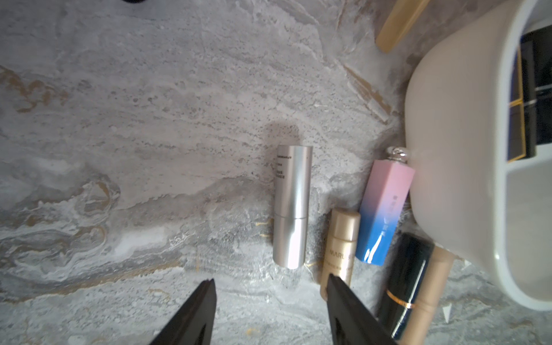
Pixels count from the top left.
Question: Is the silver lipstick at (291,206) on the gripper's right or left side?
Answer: From what I can see, right.

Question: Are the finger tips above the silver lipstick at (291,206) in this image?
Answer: No.

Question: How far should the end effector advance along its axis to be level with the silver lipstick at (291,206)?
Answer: About 35mm, forward only.

